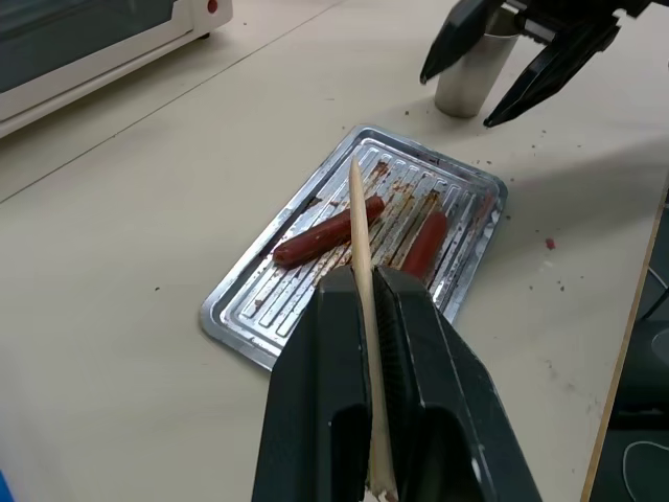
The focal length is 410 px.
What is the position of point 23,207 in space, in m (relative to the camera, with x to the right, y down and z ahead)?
(-0.229, -0.034, 0.302)

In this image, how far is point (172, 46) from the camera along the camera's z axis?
1.291 ft

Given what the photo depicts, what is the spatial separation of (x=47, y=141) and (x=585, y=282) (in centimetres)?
44.3

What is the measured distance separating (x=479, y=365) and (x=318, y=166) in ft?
0.97

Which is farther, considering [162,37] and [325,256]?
[162,37]

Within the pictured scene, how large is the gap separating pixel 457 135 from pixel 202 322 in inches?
11.11

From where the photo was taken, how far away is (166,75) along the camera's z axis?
0.41 m

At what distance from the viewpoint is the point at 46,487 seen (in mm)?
204

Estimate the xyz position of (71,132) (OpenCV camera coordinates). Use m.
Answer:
(-0.225, -0.104, 0.352)

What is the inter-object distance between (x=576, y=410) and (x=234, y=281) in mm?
229

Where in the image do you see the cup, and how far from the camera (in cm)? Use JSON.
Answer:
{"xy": [473, 76], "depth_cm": 36.5}

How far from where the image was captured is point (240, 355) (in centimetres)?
24.8

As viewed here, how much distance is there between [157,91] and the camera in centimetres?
39.4

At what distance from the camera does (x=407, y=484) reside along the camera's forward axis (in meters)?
0.07

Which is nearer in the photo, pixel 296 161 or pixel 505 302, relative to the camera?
pixel 505 302

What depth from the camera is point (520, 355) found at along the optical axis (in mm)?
264

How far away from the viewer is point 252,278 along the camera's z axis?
0.28 m
